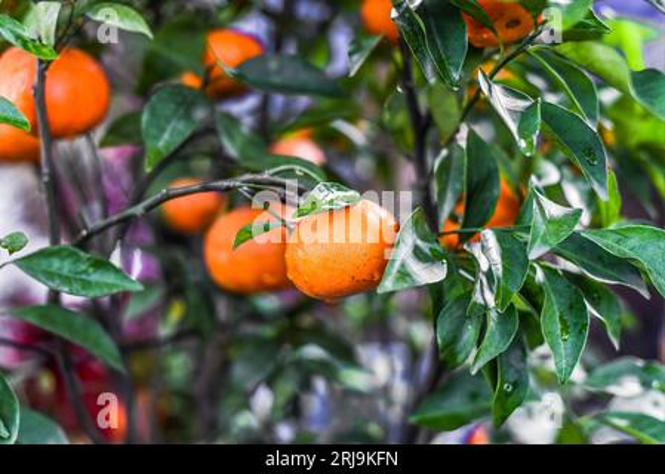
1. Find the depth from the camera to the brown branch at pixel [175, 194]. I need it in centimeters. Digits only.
65.9
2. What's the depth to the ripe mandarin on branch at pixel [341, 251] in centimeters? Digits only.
64.9
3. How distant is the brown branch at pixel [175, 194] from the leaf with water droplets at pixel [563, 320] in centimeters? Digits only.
19.1
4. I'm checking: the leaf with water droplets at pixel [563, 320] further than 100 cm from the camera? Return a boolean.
False
